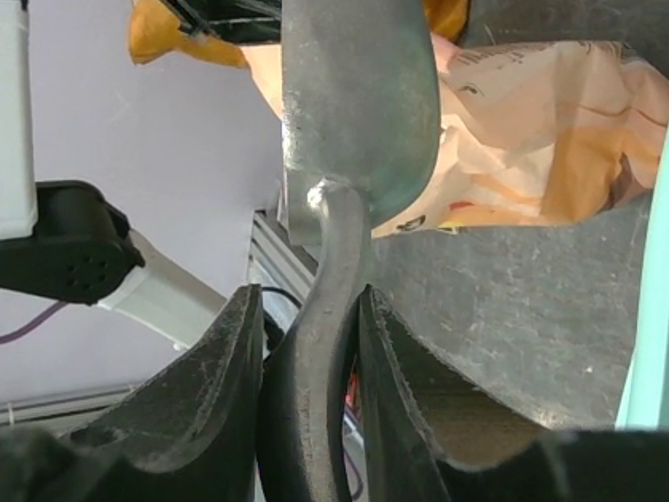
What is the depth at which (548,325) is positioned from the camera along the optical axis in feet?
1.762

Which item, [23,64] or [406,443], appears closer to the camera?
[406,443]

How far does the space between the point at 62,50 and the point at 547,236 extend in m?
0.612

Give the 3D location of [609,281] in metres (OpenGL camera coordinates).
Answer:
(0.192, -0.021, -0.483)

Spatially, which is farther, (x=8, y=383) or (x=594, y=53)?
(x=8, y=383)

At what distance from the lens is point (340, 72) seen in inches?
6.39

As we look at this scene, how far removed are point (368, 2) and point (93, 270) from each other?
432mm

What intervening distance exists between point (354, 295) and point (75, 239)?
434 mm

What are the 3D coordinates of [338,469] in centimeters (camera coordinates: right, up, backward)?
(0.1, -3.6, -11.5)

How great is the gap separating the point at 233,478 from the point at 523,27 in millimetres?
510

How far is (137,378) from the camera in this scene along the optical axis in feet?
3.550

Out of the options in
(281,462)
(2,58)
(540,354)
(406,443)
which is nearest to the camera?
(406,443)

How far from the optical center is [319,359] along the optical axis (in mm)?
126

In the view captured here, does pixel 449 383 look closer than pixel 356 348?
Yes

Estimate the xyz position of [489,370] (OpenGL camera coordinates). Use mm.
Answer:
(135, -103, -603)

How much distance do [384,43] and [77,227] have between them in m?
0.426

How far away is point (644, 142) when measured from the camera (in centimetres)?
41.2

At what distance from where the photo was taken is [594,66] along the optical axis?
0.394 m

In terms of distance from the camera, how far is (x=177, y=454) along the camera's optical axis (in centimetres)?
6.5

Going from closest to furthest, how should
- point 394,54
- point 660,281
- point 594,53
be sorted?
point 394,54 → point 660,281 → point 594,53

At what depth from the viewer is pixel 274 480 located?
11.4 cm

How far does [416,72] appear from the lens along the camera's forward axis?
0.167m

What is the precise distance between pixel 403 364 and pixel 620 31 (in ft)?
1.411
